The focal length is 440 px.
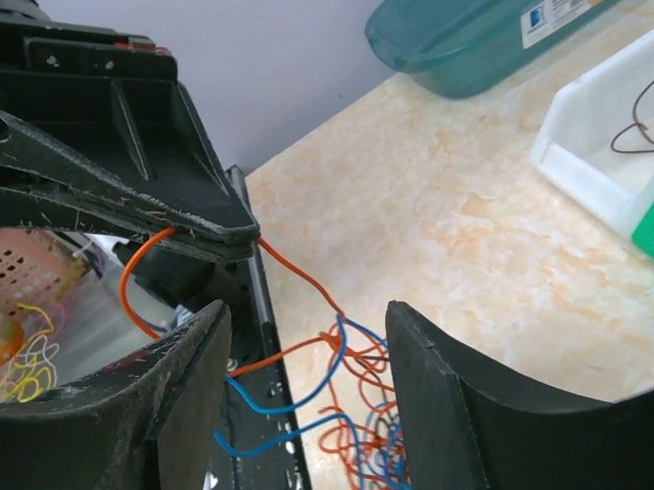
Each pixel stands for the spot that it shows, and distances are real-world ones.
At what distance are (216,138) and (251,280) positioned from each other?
0.30 m

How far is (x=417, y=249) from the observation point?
446 millimetres

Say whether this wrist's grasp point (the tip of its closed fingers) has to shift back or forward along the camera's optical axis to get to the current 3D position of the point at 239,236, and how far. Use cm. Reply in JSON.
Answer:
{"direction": "back", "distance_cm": 1.8}

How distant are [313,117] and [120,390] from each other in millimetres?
708

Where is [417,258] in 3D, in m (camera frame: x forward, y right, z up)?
(0.439, 0.089, -0.014)

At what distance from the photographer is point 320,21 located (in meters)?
0.65

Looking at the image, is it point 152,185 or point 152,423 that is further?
point 152,185

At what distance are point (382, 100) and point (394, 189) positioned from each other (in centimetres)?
19.9

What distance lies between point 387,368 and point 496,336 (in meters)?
0.09

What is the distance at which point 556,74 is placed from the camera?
0.50 m

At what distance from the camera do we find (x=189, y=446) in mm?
97

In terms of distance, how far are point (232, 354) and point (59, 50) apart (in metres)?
0.38

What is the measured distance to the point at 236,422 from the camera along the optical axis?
423mm

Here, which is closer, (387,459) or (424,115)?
(387,459)

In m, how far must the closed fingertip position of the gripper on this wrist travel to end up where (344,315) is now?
0.30

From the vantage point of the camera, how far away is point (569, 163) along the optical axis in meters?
0.36

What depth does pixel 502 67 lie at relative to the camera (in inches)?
20.38

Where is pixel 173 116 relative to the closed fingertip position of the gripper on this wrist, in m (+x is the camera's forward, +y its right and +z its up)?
(0.021, -0.054, 0.071)

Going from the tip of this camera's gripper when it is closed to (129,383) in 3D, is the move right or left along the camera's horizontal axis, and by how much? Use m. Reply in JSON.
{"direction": "left", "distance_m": 0.030}

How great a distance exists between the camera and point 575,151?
1.281 feet

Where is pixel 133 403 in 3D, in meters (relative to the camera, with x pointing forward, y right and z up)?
(0.068, -0.030, -0.025)

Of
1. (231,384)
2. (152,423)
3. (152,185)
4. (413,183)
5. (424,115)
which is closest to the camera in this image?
(152,423)

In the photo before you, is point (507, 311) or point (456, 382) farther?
point (507, 311)

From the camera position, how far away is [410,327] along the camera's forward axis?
0.379ft

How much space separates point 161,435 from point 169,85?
5.31 inches

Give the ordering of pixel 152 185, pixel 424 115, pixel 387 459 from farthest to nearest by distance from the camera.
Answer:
1. pixel 424 115
2. pixel 387 459
3. pixel 152 185

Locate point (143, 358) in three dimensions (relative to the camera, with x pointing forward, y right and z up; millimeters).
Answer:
(92, -39, -24)
